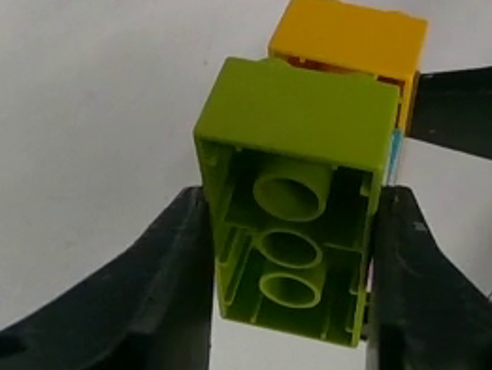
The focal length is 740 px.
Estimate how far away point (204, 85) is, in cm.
33.1
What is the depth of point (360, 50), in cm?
15.8
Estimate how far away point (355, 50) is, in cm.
15.8
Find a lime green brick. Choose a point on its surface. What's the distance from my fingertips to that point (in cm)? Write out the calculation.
Where the fingertips would meet: at (280, 206), depth ≈ 14.9 cm
Lime green brick: at (291, 140), depth ≈ 12.1 cm
Ahead = object depth - fingertip depth = 12.1 - 14.9 = -2.8 cm
Right of the fingertips ≈ 0.3 cm
Down from the fingertips ≈ -1.4 cm
Straight-line distance = sqrt(ahead^2 + right^2 + down^2) = sqrt((-2.8)^2 + 0.3^2 + (-1.4)^2) = 3.1 cm
